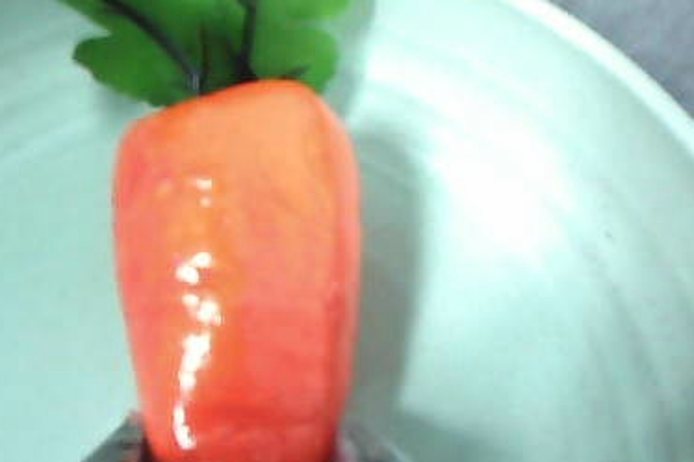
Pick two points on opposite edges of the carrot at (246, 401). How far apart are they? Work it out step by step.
Physical size ≈ 3.0 cm
Endpoints: (141, 405), (343, 398)
Size in pixels = √((343 − 141)² + (405 − 398)²) = 202 px
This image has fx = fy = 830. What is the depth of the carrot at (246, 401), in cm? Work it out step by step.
Distance = focal length × physical size ÷ size in pixels = 830 × 3.0 ÷ 202 = 12.3 cm
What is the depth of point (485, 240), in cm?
14.9
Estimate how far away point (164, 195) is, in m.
0.122
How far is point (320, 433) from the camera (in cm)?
12.0
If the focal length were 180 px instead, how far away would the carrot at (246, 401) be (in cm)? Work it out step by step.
Distance = focal length × physical size ÷ size in pixels = 180 × 3.0 ÷ 202 = 2.7 cm
